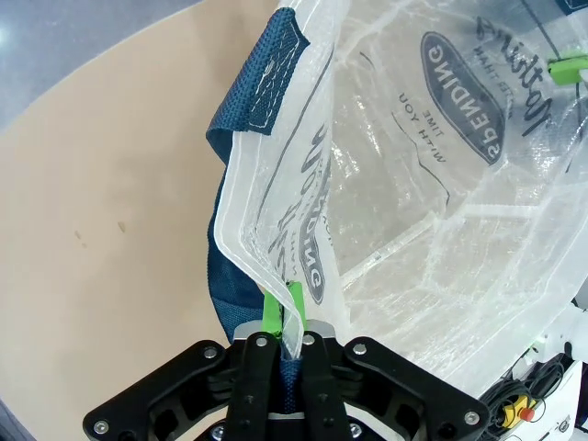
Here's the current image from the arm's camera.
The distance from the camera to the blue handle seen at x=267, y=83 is 10.4 centimetres.
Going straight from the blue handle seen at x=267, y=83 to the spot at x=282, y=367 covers 9.3 centimetres.
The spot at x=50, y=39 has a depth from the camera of 28.1 centimetres.
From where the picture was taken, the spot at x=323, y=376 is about 9.1 centimetres away.
